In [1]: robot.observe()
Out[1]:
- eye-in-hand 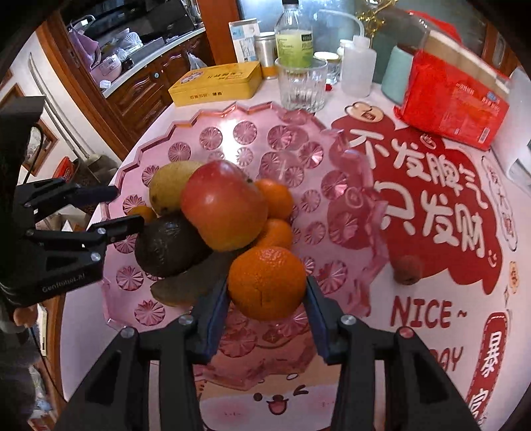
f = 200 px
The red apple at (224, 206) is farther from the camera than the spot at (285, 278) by two centimetres.
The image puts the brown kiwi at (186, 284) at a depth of sixteen centimetres.
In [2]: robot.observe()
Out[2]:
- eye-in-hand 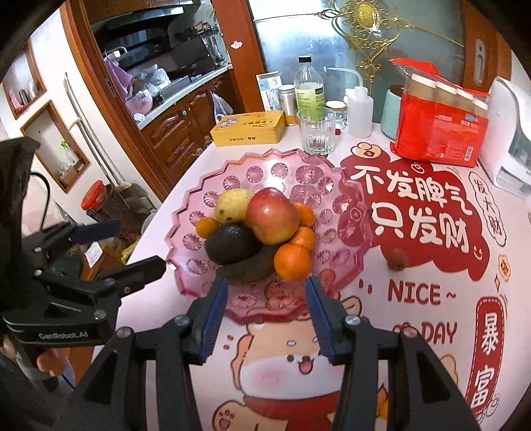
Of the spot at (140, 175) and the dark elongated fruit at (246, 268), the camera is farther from the spot at (140, 175).
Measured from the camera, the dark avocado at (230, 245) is twenty-five centimetres away.
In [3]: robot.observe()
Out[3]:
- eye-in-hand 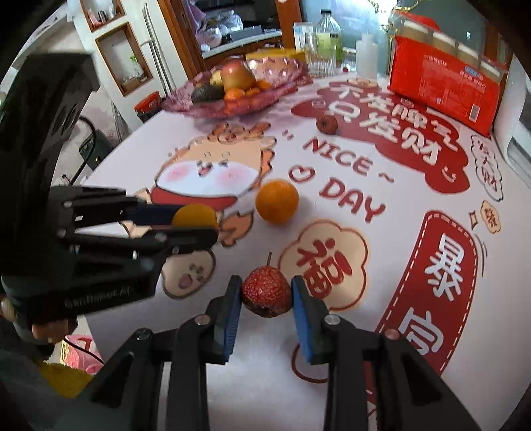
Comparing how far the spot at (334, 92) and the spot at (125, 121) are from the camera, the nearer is the spot at (334, 92).
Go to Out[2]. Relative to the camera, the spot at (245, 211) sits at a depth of twenty-seven centimetres.
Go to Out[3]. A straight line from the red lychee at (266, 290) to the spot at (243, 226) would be eleven centimetres long.
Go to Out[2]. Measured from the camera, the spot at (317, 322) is nine centimetres away.
